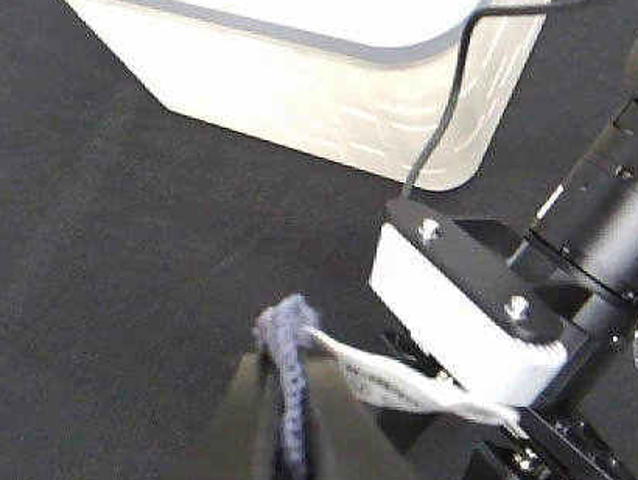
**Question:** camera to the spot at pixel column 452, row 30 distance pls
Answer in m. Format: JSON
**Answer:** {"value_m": 0.353}

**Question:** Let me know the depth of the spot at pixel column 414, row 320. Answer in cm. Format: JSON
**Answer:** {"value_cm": 30.8}

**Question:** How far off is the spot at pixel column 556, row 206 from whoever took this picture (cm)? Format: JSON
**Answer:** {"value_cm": 30.5}

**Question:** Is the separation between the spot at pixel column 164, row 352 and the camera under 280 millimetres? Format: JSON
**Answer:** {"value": false}

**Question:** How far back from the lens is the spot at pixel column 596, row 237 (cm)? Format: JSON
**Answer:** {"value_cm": 28.8}

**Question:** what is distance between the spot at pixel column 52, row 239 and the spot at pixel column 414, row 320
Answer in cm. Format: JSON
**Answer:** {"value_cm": 34.0}

